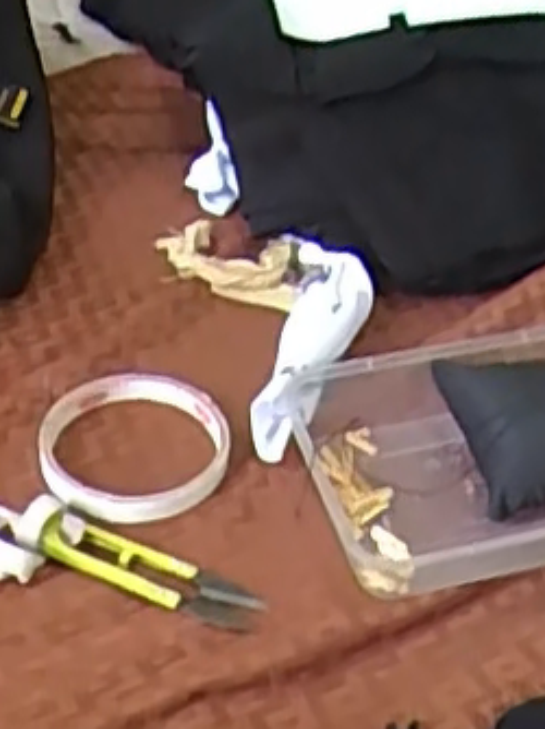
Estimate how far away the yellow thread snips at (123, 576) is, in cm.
50.4
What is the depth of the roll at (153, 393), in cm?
55.8
